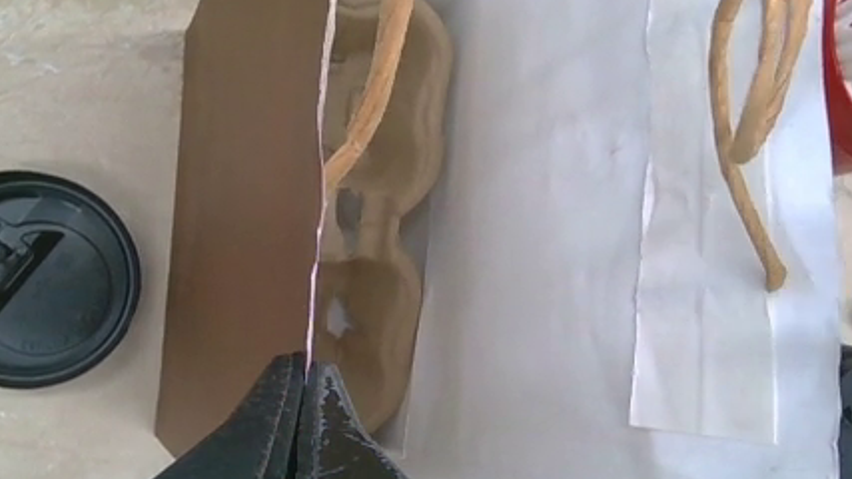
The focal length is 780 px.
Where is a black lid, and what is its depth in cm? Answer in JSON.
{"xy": [22, 266], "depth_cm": 34.1}
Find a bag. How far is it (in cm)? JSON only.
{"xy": [617, 386], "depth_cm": 22.6}
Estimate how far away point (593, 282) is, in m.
0.24
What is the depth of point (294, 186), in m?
0.15
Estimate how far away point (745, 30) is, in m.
0.20
